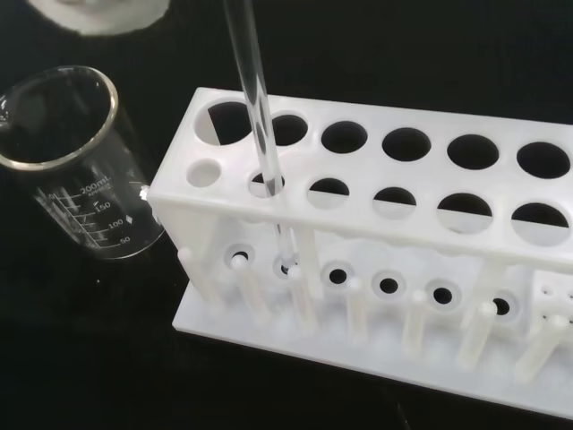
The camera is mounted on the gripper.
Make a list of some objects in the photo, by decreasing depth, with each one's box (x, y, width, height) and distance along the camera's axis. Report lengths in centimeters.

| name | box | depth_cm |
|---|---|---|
| glass beaker | [0, 66, 164, 193] | 31.1 |
| white object | [177, 247, 48, 64] | 28.3 |
| white object | [288, 266, 30, 67] | 26.9 |
| white object | [231, 255, 39, 68] | 26.2 |
| white object | [403, 290, 25, 67] | 25.6 |
| white test tube rack | [148, 89, 425, 330] | 25.2 |
| white object | [346, 277, 22, 66] | 24.8 |
| white object | [458, 302, 39, 67] | 24.1 |
| white object | [515, 315, 54, 67] | 23.4 |

